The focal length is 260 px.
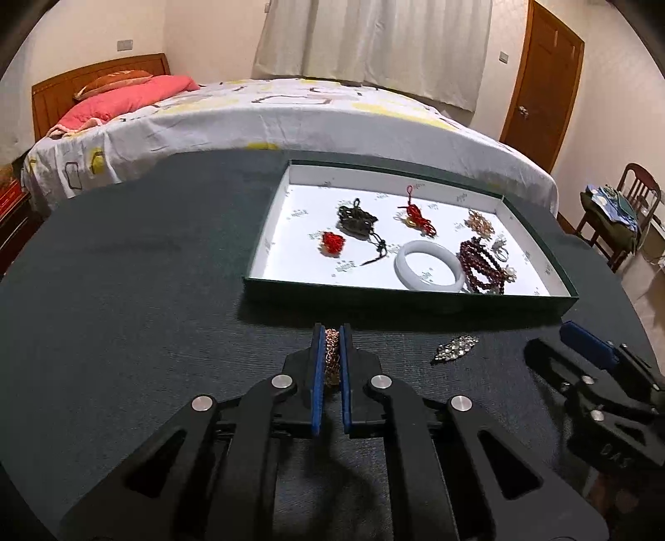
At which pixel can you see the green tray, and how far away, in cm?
(374,302), 16.5 cm

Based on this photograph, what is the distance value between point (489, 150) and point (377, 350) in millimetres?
584

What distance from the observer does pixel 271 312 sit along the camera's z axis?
0.18m

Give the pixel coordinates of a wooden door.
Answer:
[540,71]

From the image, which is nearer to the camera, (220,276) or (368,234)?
(220,276)

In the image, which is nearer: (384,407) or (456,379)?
(384,407)

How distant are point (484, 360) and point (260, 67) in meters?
2.03

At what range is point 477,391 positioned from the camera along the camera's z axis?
14.6 cm

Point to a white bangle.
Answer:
(428, 271)

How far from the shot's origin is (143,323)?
15.2cm

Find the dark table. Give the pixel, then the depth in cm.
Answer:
(125, 312), 15.5 cm

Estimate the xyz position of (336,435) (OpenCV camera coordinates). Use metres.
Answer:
(0.002, 0.094, 0.123)

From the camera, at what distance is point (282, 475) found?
102mm

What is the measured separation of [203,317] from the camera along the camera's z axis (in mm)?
167

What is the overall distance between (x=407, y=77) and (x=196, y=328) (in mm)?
1933

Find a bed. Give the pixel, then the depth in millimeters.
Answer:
(291, 117), 474 millimeters

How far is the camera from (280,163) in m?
0.41

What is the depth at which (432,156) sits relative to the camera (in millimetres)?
506

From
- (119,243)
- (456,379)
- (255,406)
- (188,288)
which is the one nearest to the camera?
(255,406)

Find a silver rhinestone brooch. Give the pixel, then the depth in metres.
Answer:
[454,348], 0.165 metres

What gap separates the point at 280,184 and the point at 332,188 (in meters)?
0.08

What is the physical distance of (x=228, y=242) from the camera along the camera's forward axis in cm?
22.7

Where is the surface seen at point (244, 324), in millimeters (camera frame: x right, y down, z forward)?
(-61, 39, 168)
